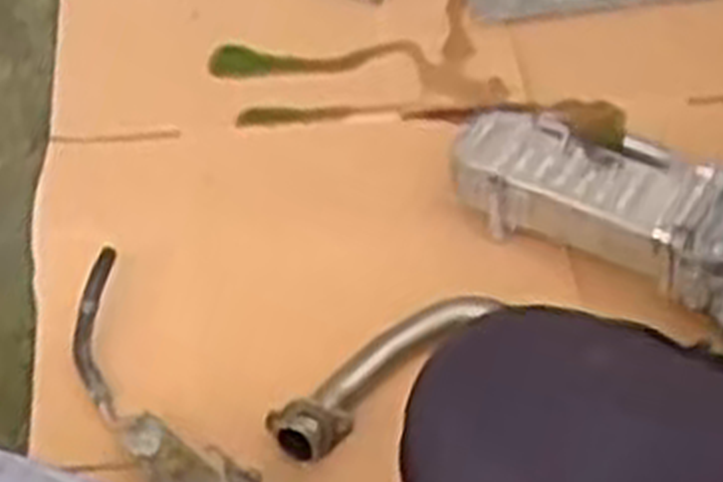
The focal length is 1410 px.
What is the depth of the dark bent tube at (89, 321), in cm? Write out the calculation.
Edge pixels: (107, 246), (107, 421)
True size ≈ 15.1 cm
Apparent size = 421 − 246 = 175 px
Distance = focal length × true size ÷ apparent size = 1410 × 15.1 ÷ 175 = 121.7 cm
